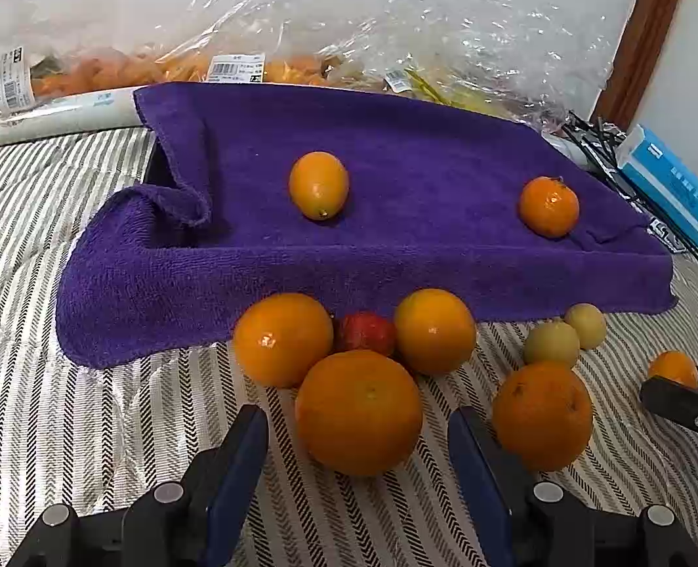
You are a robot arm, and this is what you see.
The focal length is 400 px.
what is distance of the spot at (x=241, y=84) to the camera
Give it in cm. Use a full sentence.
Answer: The spot at (x=241, y=84) sits 27.2 cm from the camera.
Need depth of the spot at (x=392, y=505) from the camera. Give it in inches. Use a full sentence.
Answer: The spot at (x=392, y=505) appears at a camera distance of 4.7 in.
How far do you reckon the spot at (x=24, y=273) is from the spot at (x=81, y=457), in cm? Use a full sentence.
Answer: The real-world distance between the spot at (x=24, y=273) and the spot at (x=81, y=457) is approximately 10.8 cm.
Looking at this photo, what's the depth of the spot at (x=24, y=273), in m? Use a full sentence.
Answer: The camera sees the spot at (x=24, y=273) at a depth of 0.155 m.
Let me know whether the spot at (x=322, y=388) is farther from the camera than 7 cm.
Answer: yes
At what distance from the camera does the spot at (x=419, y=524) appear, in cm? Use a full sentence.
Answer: In camera coordinates, the spot at (x=419, y=524) has a depth of 11.5 cm.
